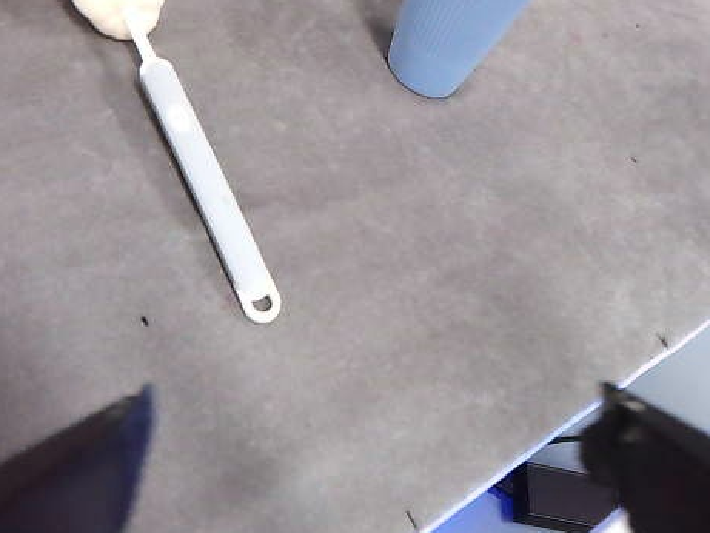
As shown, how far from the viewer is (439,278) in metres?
0.410

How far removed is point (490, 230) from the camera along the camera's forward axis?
44.5cm

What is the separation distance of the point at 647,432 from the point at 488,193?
36.2cm

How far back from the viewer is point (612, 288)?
0.454 metres

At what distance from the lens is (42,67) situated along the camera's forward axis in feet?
1.297

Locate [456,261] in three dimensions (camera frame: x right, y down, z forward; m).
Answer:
(0.062, -0.003, 0.421)

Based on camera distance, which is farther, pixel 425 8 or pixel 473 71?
pixel 473 71

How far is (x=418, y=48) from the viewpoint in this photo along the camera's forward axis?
464 mm

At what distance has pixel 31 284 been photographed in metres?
0.327

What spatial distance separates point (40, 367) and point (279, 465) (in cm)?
11.3

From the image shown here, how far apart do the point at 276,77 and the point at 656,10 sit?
42.7 centimetres

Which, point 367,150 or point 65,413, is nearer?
point 65,413

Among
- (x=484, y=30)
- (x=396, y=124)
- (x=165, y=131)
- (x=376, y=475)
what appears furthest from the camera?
(x=396, y=124)

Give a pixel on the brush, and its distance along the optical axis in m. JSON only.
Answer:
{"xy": [173, 113], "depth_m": 0.386}

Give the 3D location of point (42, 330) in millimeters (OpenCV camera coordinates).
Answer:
(-139, 29, 318)

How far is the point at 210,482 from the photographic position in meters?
0.307

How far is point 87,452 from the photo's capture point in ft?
0.351

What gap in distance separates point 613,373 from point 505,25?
0.227 m
